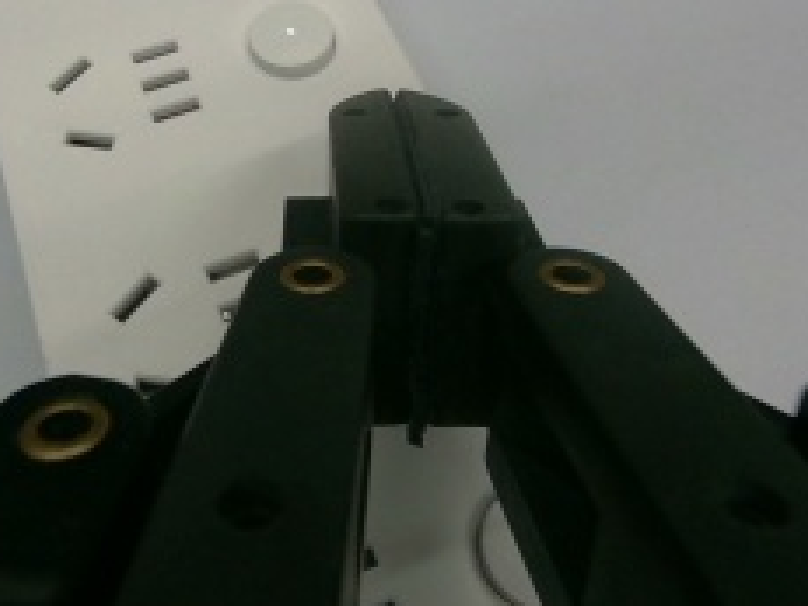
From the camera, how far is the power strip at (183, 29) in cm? 13.6 centimetres
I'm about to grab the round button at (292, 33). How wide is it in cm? 1.5 centimetres
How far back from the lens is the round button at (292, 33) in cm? 13.3 centimetres
